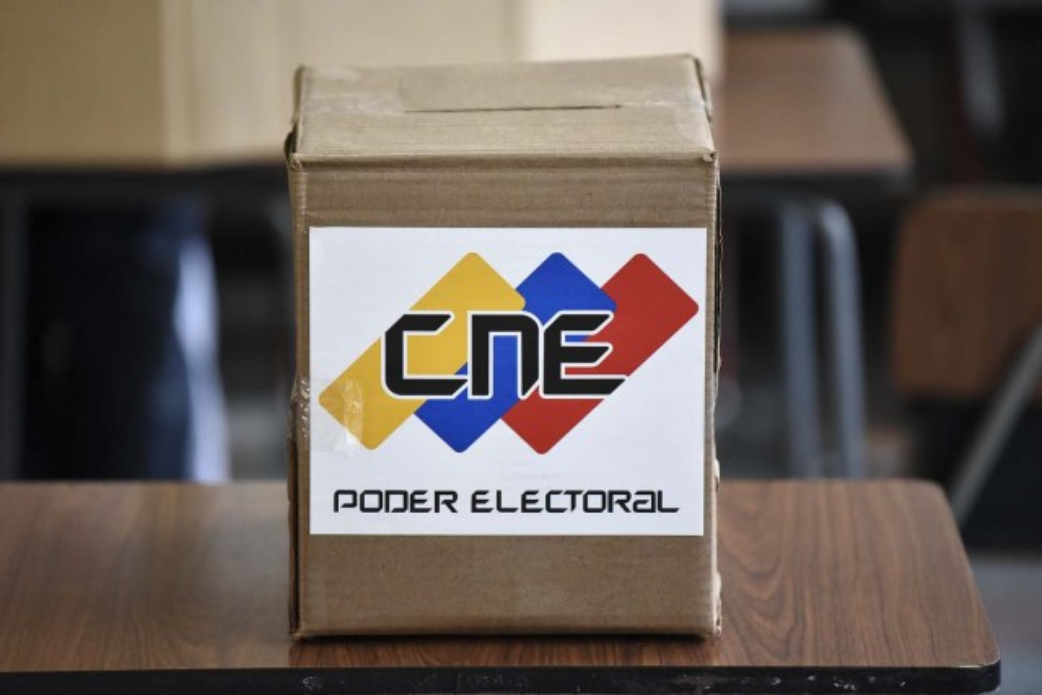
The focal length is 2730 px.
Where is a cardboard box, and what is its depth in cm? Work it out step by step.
Pixel: (507, 349)
Edge pixels: (497, 632), (512, 65)
Size in pixels = √((512 − 497)² + (632 − 65)²) = 567 px
Physical size ≈ 40.1 cm
Depth = focal length × physical size / size in pixels = 2730 × 40.1 / 567 = 193.1 cm
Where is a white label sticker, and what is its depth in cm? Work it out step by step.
Pixel: (508, 381)
Edge pixels: (310, 381), (704, 381)
Size in pixels = 704 − 310 = 394 px
Physical size ≈ 27.8 cm
Depth = focal length × physical size / size in pixels = 2730 × 27.8 / 394 = 192.6 cm
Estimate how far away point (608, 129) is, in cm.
192.9
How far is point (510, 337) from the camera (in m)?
1.923
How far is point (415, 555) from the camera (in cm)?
194.3
